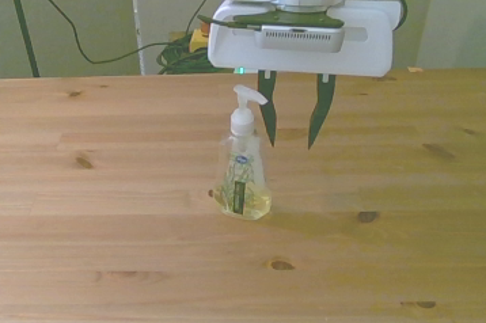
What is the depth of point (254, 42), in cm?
58.2
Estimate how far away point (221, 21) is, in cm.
57.5
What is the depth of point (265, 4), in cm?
55.6
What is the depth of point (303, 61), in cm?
57.9
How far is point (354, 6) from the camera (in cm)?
54.7
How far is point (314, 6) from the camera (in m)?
0.53
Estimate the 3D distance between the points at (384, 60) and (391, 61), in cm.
0.7
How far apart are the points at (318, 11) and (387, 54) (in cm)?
8.7
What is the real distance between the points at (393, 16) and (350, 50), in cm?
5.4
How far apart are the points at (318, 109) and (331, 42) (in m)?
0.08
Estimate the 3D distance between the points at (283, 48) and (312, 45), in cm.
3.2
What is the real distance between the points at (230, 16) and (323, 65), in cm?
11.4
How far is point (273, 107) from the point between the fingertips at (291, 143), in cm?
5.5
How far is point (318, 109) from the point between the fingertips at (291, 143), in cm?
5.9
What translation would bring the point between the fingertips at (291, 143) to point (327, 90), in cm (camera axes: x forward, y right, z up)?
-4.8, 3.2, 6.1
